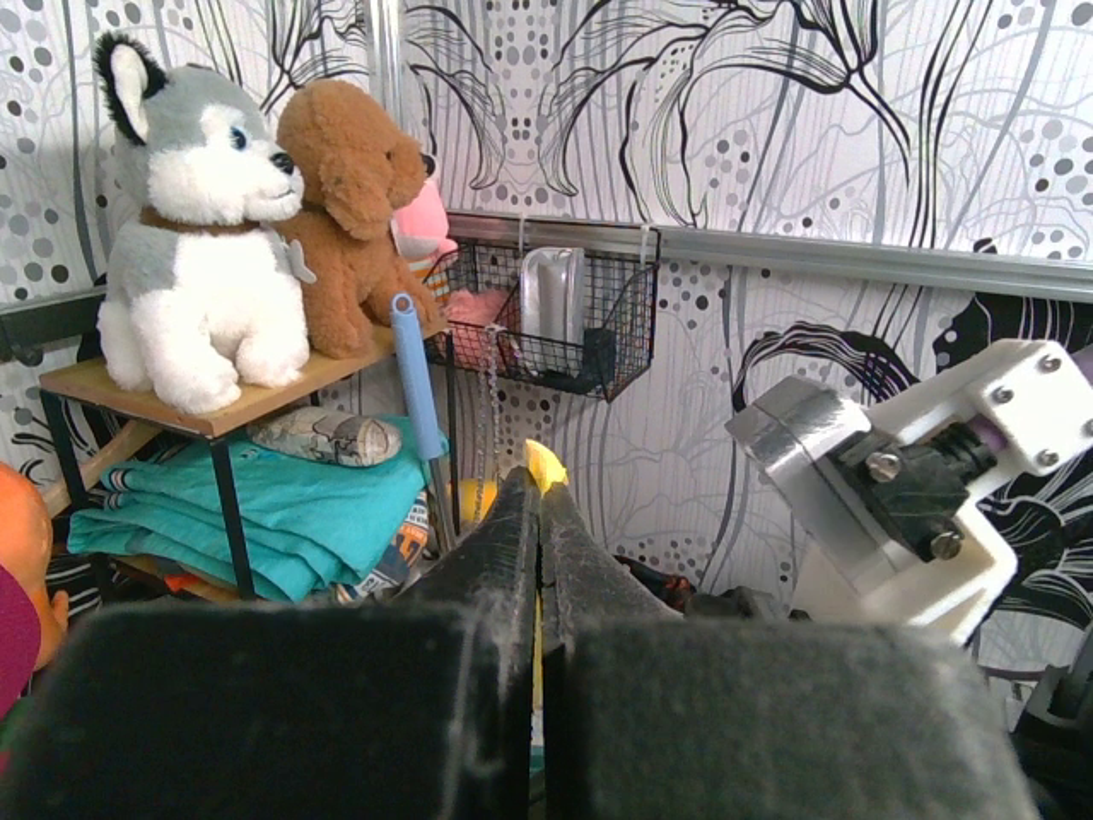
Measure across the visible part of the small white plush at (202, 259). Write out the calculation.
Physical size ≈ 23.1 cm
Edge pixels: (201, 68), (203, 411)
Size in the image = √((203 − 201)² + (411 − 68)²) = 343 px
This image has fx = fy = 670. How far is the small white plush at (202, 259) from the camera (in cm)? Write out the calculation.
Depth = focal length × physical size / size in the image = 670 × 23.1 / 343 = 45.1 cm
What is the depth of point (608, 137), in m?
0.726
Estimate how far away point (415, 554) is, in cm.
60.2
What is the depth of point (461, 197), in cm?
84.7
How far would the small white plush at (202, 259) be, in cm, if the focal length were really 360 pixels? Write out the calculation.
Depth = focal length × physical size / size in the image = 360 × 23.1 / 343 = 24.2 cm
